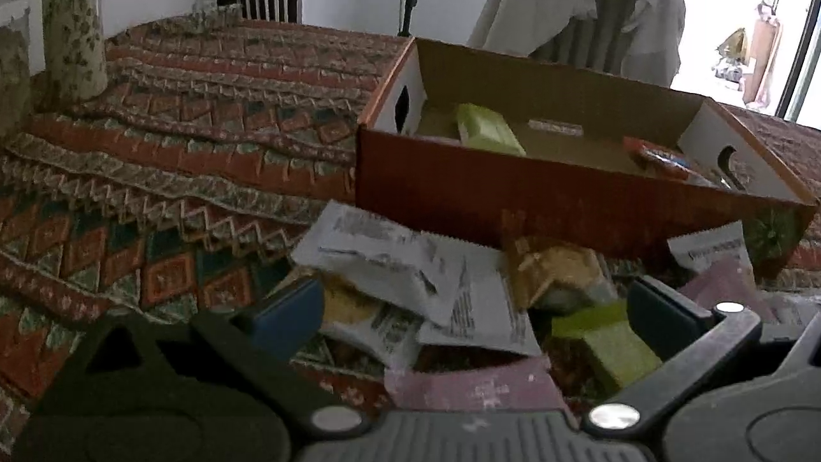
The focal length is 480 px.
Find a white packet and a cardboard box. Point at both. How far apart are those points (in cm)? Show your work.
White packet: pixel (393, 263), depth ≈ 22.2 cm
Cardboard box: pixel (578, 188), depth ≈ 27.6 cm
Gap across the image ≈ 10.4 cm
Depth gap = 27.6 - 22.2 = 5.4 cm
Distance = √(gap across the image² + depth gap²) = √(10.4² + 5.4²) = 11.7 cm
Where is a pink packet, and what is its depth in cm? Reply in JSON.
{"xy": [521, 387], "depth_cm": 18.0}
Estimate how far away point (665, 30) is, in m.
1.18
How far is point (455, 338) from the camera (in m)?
0.21
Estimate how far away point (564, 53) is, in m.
1.28
